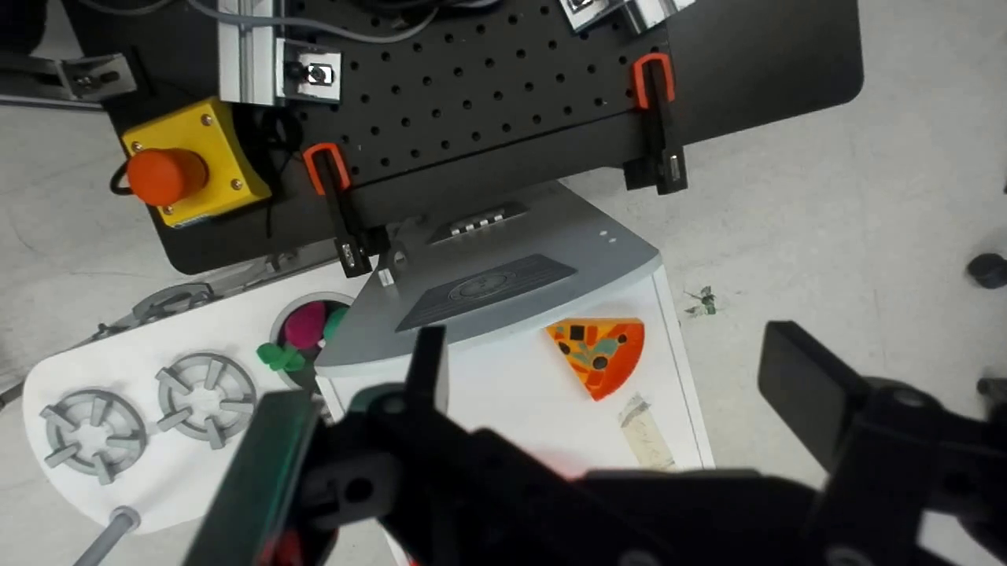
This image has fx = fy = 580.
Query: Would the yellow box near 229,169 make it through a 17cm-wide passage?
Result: yes
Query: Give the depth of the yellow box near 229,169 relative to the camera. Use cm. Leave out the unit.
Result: 42.0
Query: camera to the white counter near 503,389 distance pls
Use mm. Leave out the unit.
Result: 419
